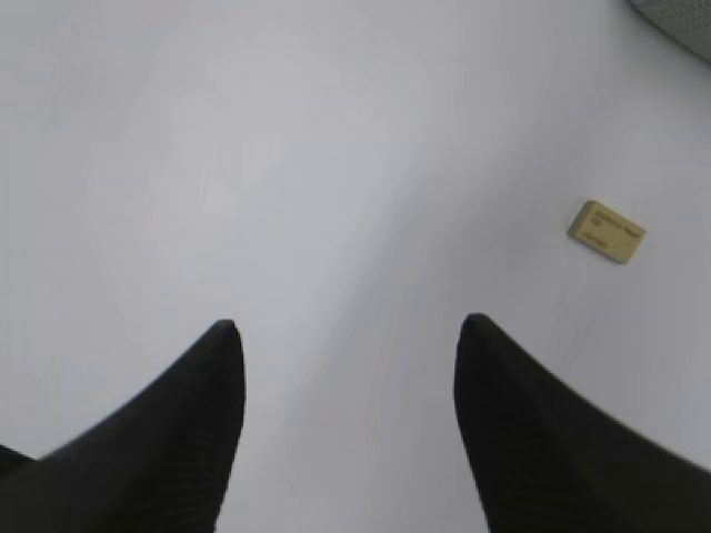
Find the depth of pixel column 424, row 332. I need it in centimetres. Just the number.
29.5
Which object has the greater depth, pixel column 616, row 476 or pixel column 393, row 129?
pixel column 393, row 129
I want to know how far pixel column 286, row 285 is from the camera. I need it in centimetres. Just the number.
28.9
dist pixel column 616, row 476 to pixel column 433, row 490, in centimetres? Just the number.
26.9
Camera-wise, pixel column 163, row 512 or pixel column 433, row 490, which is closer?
pixel column 163, row 512
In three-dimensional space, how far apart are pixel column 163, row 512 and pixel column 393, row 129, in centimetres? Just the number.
22.9
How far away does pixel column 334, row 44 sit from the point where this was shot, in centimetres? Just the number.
27.0
